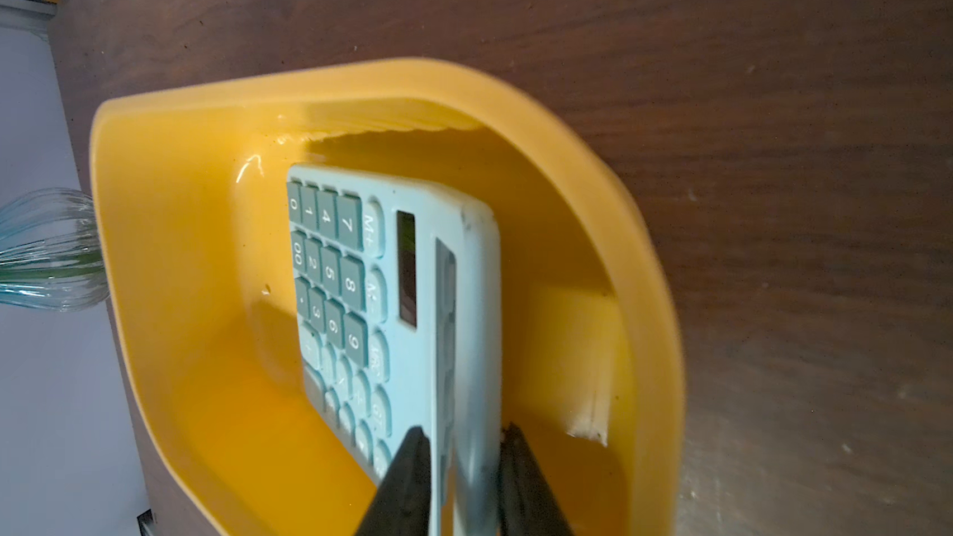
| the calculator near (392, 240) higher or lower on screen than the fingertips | higher |
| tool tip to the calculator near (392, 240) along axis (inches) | 1.3 |
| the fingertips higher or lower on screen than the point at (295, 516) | higher |
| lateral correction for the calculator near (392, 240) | left |
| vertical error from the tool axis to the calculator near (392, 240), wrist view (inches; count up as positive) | +1.5 |
